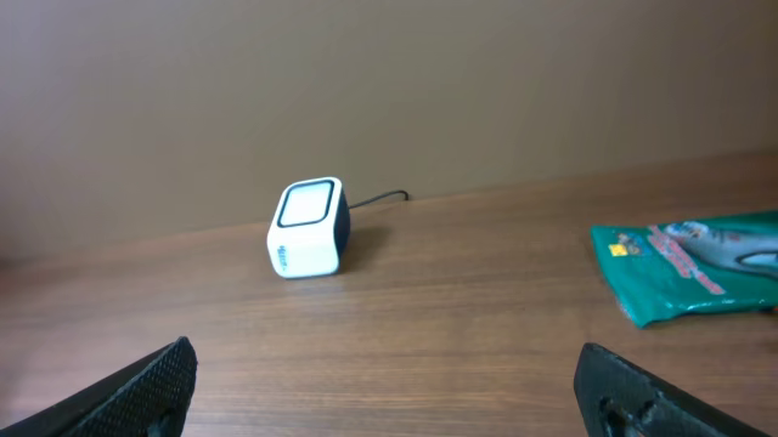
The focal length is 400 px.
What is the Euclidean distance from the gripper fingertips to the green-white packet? Measured at the fingertips, my distance to the green-white packet is 36.3 cm.
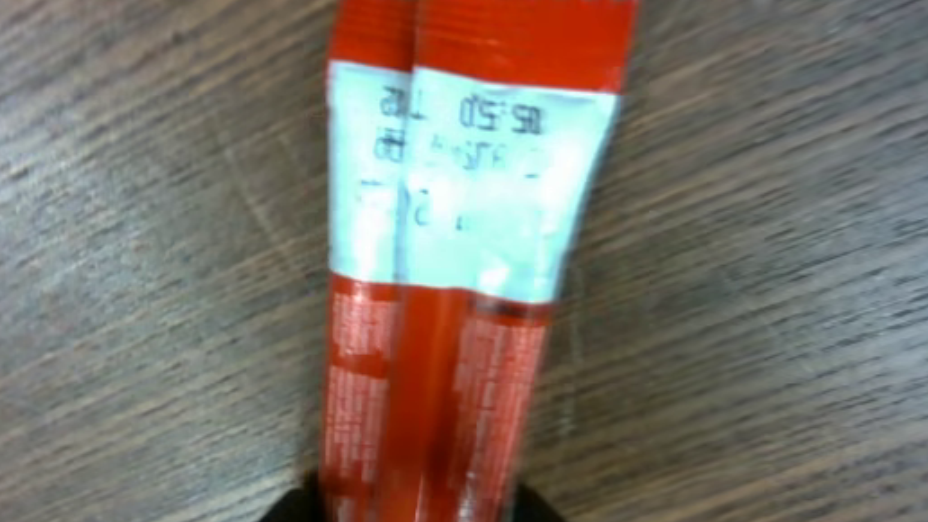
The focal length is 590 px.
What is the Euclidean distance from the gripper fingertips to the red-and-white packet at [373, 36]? Measured at the fingertips, my distance to the red-and-white packet at [373, 36] is 7.1 cm.
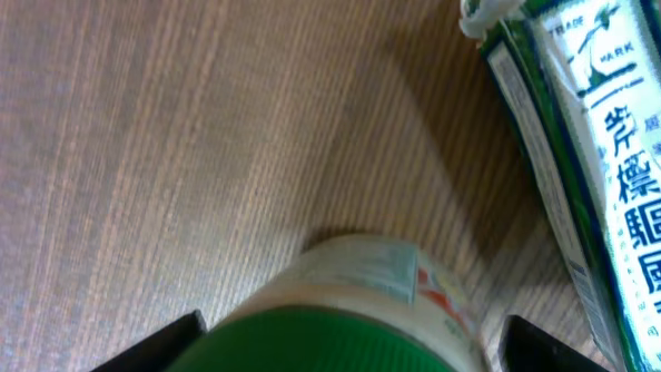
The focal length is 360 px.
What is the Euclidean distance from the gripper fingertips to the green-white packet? Measured at the fingertips, my distance to the green-white packet is 8.2 cm.
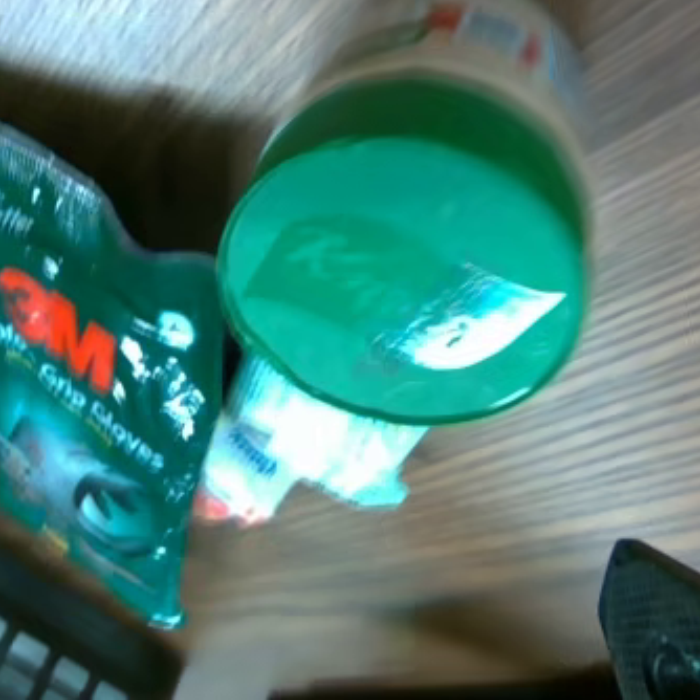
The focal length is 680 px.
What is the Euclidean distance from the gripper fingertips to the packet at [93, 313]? Measured at the fingertips, my distance to the packet at [93, 313] is 15.7 cm.
